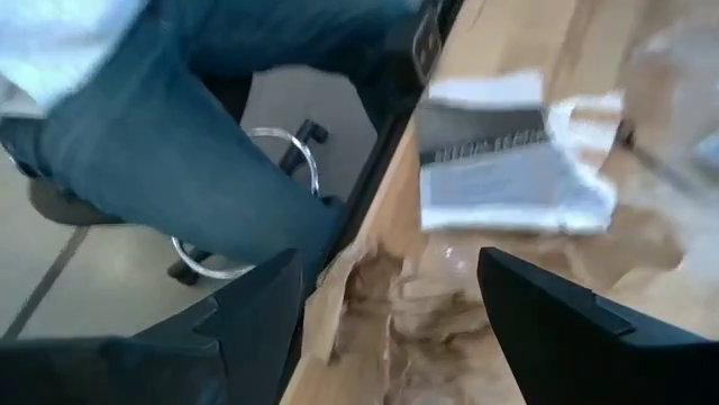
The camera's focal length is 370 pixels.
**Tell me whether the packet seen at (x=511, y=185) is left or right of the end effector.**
Going by the photo, right.

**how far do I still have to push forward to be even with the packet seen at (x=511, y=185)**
About 5.4 in, forward only.

